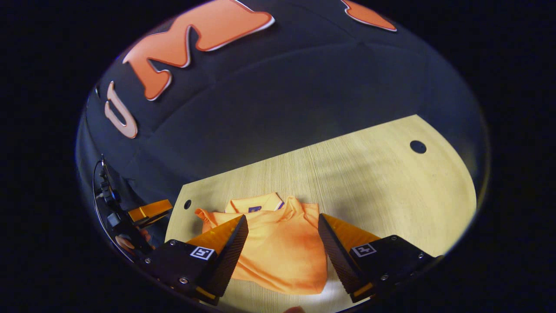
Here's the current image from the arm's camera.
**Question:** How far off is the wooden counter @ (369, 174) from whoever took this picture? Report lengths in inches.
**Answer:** 10.5 in.

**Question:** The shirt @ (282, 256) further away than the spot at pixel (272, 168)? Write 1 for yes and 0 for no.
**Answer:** 0

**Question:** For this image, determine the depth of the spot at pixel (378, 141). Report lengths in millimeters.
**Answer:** 311 mm.

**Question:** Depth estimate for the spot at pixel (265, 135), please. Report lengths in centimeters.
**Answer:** 36.1 cm.

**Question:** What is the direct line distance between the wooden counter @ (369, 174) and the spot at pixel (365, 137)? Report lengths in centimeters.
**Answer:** 14.0 cm.

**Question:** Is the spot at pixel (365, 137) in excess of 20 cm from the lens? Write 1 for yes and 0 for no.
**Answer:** 1

